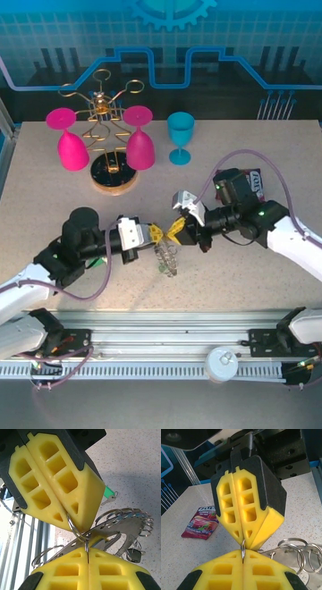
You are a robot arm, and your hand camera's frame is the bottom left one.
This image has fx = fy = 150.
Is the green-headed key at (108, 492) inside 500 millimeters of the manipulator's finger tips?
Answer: yes
